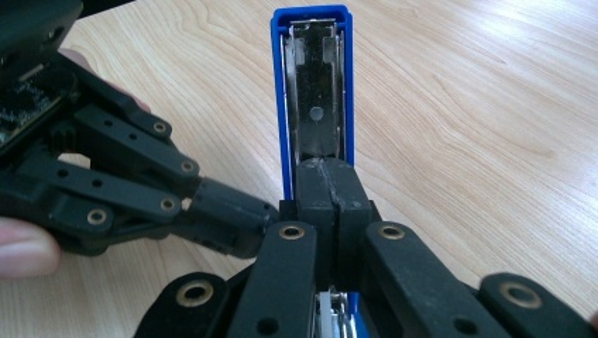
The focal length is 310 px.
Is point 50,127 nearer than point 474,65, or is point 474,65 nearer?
point 50,127

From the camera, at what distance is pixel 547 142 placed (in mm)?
201

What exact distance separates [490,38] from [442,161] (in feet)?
0.501

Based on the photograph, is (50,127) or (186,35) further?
(186,35)

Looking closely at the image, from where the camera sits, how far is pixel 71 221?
0.093 m

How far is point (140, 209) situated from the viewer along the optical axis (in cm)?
10.5

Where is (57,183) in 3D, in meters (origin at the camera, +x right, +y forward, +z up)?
(-0.076, 0.096, -0.005)

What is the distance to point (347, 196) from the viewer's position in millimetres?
80

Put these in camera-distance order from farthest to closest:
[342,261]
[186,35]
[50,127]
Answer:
[186,35], [50,127], [342,261]

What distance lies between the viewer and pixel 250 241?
0.407 feet

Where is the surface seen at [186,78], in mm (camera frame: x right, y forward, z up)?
(-92, 253, 75)

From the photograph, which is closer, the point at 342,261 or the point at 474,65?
the point at 342,261

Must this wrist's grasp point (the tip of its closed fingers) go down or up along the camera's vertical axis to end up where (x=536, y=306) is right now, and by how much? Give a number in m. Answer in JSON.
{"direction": "down", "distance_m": 0.017}

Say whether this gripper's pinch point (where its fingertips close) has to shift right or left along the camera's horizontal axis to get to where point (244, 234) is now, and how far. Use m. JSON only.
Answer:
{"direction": "left", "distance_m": 0.030}

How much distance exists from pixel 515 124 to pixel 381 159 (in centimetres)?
10.1

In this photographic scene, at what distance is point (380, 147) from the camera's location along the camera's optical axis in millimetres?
204

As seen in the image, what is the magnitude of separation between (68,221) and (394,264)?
0.311 ft

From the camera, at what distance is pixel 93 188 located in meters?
0.101

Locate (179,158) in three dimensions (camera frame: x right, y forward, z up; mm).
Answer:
(-48, 125, 4)

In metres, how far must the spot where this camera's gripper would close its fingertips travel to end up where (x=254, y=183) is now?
0.087

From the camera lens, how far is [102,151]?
0.120 m

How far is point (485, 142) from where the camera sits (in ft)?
0.667

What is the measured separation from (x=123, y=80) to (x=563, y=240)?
0.323 metres

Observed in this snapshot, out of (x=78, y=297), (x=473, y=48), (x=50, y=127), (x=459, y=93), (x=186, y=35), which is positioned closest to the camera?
(x=50, y=127)

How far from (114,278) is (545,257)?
0.227m

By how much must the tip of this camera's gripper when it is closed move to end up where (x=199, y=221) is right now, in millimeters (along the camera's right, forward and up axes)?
(-47, 7, -14)

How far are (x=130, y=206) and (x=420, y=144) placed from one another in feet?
0.571
